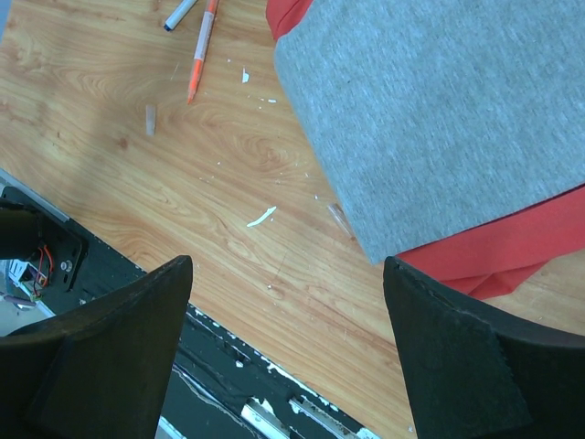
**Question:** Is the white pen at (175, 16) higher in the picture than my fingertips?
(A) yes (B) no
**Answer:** (A) yes

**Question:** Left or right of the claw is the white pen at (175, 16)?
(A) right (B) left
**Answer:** (B) left

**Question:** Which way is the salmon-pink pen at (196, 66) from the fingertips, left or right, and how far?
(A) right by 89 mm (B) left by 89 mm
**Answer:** (B) left by 89 mm

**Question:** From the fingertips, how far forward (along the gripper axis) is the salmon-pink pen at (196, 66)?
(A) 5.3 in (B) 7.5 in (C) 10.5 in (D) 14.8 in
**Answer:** (C) 10.5 in

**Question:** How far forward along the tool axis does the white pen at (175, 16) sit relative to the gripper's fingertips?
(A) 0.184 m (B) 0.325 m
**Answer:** (B) 0.325 m

